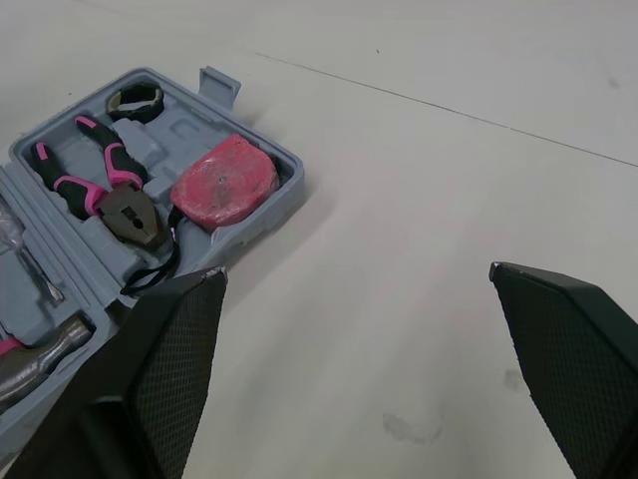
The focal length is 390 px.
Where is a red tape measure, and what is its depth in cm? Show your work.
Location: (222, 182)
Edges: (189, 219), (262, 151)
Size in pixels = sqrt((262 - 189)^2 + (219 - 151)^2) = 100 px
Real size ≈ 5.7 cm
Depth = focal length * real size / size in pixels = 390 * 5.7 / 100 = 22.2 cm
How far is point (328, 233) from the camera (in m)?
0.209
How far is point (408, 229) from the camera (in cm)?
20.1
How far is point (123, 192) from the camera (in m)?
0.228
